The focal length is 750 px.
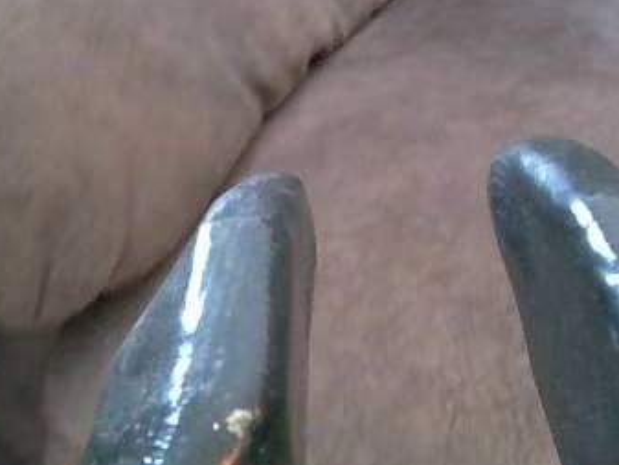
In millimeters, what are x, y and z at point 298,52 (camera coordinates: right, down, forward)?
(-5, -85, 346)

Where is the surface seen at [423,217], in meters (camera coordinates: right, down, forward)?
(0.044, -0.006, 0.283)

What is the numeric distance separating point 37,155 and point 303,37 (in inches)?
6.46

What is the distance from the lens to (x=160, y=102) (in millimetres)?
257

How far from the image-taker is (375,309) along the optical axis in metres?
0.26

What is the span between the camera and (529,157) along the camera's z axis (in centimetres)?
8.8

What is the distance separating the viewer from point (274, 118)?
340 millimetres

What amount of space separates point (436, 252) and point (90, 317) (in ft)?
0.43

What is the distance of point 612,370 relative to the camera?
0.209 ft

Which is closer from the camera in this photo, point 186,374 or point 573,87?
point 186,374

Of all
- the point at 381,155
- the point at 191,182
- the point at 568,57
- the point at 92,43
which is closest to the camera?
the point at 92,43

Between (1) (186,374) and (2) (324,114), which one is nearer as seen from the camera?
(1) (186,374)

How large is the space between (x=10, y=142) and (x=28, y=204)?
0.063ft

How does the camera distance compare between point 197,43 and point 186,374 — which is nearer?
point 186,374

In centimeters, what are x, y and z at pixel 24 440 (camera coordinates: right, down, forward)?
(-13.1, 9.5, 34.2)

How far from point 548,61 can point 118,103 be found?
217mm

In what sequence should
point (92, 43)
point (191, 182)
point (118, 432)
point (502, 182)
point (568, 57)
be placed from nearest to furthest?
point (118, 432) < point (502, 182) < point (92, 43) < point (191, 182) < point (568, 57)

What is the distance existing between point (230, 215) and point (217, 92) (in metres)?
0.22

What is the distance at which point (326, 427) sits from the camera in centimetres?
24.9

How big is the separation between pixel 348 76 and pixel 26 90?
0.592 feet

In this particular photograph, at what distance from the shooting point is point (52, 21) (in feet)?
0.76

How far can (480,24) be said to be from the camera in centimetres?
40.0

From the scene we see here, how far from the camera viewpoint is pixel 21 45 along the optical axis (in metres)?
0.22
